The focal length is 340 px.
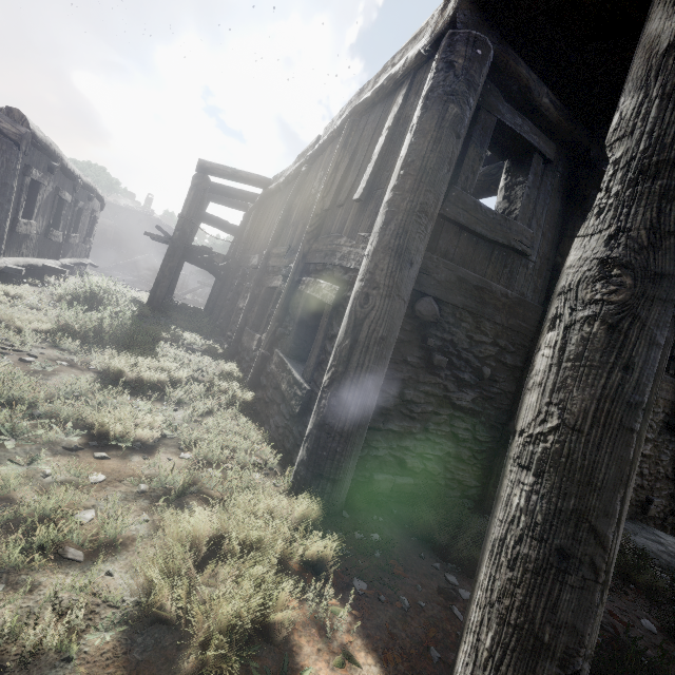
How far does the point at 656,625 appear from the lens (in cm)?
305

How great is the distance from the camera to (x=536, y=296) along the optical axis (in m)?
4.25

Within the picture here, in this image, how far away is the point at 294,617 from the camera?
1728 mm

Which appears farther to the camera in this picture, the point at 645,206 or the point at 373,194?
the point at 373,194

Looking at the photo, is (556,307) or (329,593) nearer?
(556,307)

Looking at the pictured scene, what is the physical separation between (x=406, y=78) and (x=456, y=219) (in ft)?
6.84

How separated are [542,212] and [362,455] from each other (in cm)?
369

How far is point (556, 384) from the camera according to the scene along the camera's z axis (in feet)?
4.52

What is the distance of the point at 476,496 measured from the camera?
427 cm

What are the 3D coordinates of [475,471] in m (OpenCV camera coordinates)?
(1.72, 1.68, 4.21)

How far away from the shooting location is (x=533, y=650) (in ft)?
3.94

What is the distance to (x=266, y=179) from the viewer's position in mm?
11664

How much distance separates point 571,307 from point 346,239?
2.91 m

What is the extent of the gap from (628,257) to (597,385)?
1.72 ft

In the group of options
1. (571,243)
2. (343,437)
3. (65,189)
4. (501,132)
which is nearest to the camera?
(343,437)

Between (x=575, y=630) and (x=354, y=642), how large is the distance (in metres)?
1.20

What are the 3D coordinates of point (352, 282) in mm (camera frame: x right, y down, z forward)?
(162, -586, 3570)

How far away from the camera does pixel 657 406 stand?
6.15 m

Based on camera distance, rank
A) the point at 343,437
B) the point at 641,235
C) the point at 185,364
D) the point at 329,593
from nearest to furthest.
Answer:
the point at 641,235 < the point at 329,593 < the point at 343,437 < the point at 185,364

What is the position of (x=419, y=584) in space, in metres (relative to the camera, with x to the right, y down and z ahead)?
(0.60, 1.82, 2.48)

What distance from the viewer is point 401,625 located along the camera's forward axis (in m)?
2.08

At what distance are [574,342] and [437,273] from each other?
2331 millimetres

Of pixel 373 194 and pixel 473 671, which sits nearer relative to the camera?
pixel 473 671
